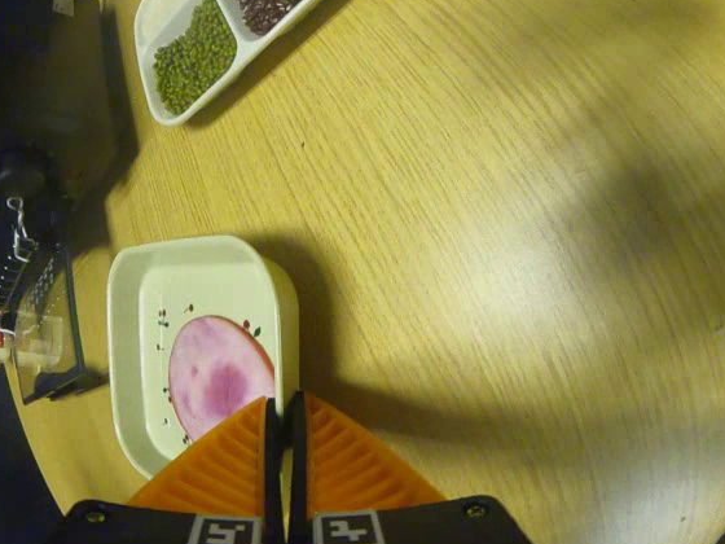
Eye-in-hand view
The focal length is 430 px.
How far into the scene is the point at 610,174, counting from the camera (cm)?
10.2 cm
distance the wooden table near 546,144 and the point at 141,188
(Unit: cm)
23.5 cm
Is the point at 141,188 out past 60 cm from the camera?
no
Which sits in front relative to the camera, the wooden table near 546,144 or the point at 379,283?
the wooden table near 546,144
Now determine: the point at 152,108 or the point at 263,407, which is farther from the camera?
the point at 152,108
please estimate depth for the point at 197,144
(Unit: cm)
20.1 cm
